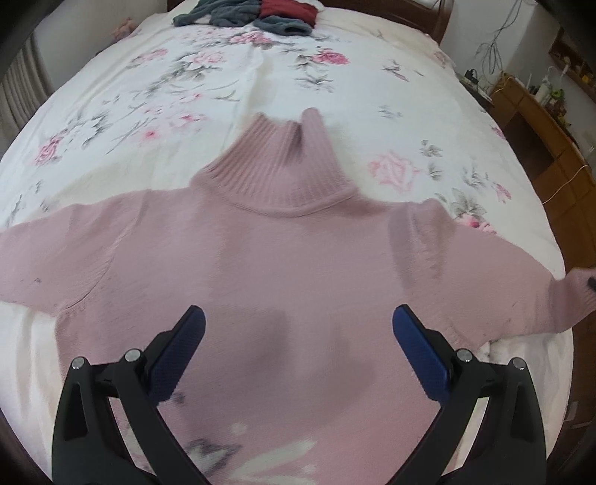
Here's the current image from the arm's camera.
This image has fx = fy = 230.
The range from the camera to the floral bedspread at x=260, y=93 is 0.33m.
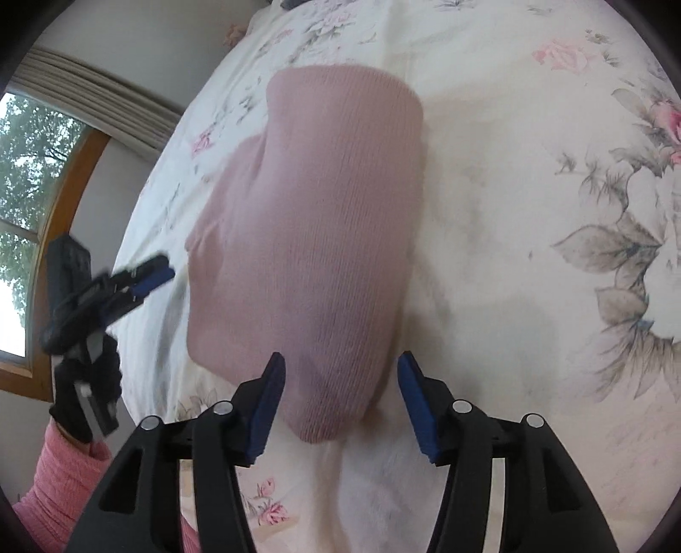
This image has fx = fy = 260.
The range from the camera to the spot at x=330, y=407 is 0.13m.
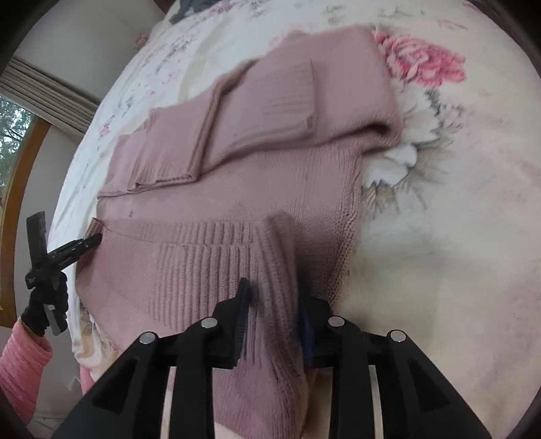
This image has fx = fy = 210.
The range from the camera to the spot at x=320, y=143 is 0.13m.
